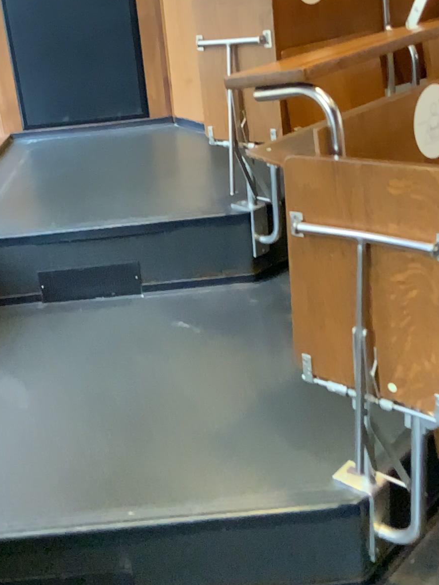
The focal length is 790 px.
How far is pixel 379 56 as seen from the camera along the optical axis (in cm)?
212

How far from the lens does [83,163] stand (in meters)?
2.91

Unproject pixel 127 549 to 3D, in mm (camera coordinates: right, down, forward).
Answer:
(-173, 479, 1525)

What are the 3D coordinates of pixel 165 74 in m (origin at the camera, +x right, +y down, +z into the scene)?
(-0.23, -0.94, 3.31)

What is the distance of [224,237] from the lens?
92.2 inches

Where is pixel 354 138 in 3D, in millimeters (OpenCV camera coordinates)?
(241, -277, 1403)

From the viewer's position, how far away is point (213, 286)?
92.9 inches

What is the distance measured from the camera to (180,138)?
3.15 metres

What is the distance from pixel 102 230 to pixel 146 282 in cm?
21

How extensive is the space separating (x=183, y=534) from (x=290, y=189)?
68 cm

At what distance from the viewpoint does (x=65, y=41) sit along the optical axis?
328 centimetres

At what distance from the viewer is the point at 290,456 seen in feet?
5.28

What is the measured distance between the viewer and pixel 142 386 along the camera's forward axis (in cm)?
190

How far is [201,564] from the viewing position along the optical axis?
1.54 m
